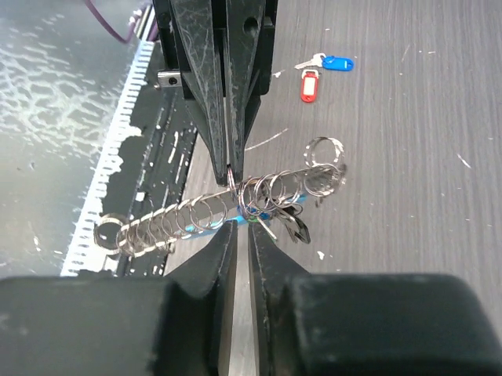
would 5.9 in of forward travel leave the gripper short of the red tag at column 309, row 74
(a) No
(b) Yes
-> (b)
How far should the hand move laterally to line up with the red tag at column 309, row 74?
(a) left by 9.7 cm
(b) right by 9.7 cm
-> (b)
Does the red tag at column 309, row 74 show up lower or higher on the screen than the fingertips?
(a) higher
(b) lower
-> (a)
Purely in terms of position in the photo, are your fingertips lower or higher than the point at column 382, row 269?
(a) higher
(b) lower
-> (a)
